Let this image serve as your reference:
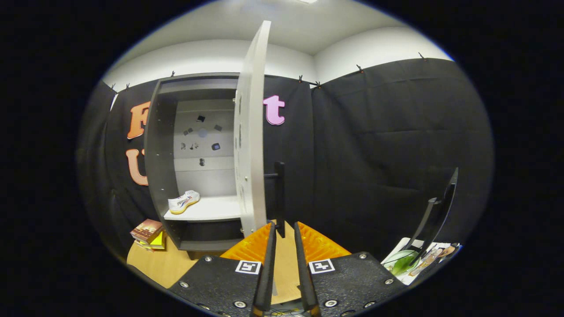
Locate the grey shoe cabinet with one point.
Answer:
[161,145]

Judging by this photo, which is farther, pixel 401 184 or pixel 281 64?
pixel 281 64

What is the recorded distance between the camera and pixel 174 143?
1.994ft

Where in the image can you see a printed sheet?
[418,259]

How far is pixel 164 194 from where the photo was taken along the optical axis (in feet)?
1.436

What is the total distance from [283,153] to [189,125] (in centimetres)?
73.6

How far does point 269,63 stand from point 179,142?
1.217m

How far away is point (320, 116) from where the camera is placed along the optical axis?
119.8 centimetres

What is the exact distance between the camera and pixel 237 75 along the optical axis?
0.431 m

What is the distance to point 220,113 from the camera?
0.706 metres

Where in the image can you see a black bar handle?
[279,193]

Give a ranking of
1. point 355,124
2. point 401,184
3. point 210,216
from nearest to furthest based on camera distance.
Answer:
point 210,216 < point 401,184 < point 355,124

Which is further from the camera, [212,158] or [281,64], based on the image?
[281,64]

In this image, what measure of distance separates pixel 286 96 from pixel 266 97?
179 millimetres

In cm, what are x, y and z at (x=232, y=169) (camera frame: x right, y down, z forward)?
(-29.3, 3.2, 76.1)

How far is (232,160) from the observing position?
0.757m

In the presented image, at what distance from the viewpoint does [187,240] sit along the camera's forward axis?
0.479 meters

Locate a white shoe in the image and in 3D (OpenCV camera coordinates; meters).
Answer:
(183,201), at (-0.431, 0.182, 0.480)

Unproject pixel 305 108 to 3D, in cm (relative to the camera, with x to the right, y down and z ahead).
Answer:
(17.2, -55.6, 117.3)

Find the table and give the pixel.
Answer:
(163, 264)

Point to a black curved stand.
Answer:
(436, 211)

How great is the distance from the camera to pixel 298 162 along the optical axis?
47.23 inches

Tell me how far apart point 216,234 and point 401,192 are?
1097 mm
